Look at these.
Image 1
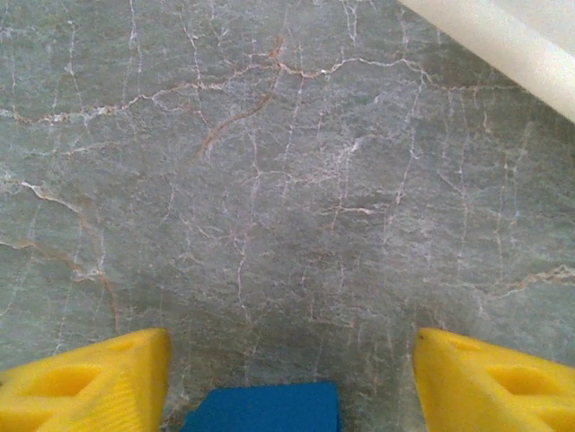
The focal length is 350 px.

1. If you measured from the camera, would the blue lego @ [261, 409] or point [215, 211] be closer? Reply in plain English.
It's the blue lego @ [261, 409].
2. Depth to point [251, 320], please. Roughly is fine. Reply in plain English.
Around 11 centimeters.
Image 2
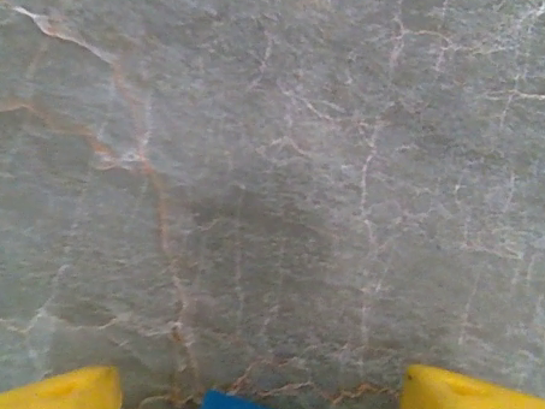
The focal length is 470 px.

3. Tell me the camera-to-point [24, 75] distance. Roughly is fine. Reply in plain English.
Estimated at 10 centimeters.
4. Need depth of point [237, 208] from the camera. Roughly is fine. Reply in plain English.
Roughly 10 centimeters from the viewpoint.
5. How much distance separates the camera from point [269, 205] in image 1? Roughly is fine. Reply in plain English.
It's roughly 11 centimeters from the lens.
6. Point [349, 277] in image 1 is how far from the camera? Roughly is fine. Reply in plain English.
Looks like 10 centimeters.
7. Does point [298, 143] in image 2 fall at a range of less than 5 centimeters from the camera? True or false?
False
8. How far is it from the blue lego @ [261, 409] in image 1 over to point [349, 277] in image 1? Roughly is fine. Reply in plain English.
Looks like 4 centimeters.
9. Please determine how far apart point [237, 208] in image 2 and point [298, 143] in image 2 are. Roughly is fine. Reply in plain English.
Close to 2 centimeters.
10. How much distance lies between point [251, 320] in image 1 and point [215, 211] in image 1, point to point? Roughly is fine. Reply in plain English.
Approximately 4 centimeters.
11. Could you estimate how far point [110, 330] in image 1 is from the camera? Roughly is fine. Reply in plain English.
Looks like 11 centimeters.
